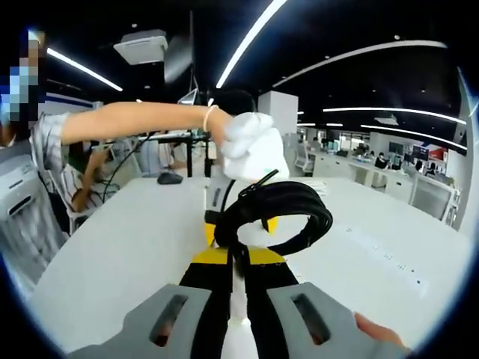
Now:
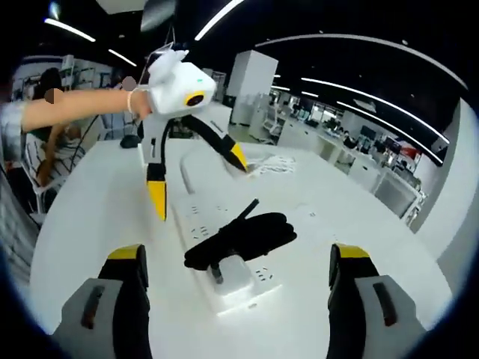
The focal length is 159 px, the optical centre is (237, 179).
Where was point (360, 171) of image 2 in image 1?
[395, 188]
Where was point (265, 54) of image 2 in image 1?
[284, 92]
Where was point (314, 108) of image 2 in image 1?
[342, 138]
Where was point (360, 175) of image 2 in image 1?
[396, 192]
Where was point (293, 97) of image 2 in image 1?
[319, 131]
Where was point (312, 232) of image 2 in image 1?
[352, 245]
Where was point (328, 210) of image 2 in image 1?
[366, 224]
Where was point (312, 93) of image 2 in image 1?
[336, 123]
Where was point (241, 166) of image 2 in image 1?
moved
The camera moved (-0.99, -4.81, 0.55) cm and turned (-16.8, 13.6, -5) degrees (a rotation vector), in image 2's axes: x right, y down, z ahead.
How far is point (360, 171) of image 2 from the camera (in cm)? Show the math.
In image 1: (395, 188)
Lens distortion: too large to triangulate
Estimated depth ~ 168.4 cm
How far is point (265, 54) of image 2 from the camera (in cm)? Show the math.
In image 1: (284, 92)
Lens distortion: too large to triangulate
Estimated depth ~ 395.3 cm
